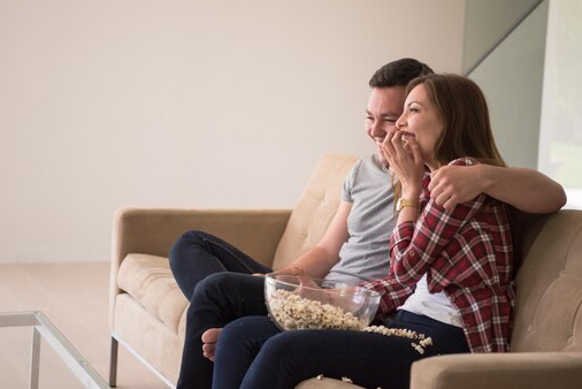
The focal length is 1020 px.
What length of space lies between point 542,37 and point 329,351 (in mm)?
2603

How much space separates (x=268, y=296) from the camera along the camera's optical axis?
7.13 feet

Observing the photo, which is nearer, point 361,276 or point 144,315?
point 361,276

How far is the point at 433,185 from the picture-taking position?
6.71ft

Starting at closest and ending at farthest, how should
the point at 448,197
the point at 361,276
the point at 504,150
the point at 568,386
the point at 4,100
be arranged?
the point at 568,386 → the point at 448,197 → the point at 361,276 → the point at 504,150 → the point at 4,100

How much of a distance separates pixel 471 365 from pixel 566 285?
60 cm

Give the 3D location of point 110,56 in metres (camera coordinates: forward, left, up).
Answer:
(5.71, 1.01, 0.77)

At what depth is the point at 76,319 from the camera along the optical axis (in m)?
4.25

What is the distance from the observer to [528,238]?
220cm

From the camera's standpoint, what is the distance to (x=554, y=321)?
2008mm

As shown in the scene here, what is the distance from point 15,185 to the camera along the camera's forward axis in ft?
18.2

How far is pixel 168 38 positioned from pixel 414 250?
13.3ft

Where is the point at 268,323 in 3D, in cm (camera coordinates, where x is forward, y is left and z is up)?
(215, 5, -27)

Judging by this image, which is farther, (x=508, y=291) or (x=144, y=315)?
(x=144, y=315)

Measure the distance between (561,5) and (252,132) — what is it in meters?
2.55

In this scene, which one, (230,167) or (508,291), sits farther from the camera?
(230,167)

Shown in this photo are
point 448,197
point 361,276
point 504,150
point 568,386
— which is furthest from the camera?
point 504,150

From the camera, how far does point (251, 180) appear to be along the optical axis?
6.22 meters

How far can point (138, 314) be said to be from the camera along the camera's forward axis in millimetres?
3137

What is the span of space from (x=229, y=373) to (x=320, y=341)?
236 mm

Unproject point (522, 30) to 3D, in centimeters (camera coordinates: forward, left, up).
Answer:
(433, -100, 71)

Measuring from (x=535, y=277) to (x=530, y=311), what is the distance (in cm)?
8

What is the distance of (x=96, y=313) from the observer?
4.40m
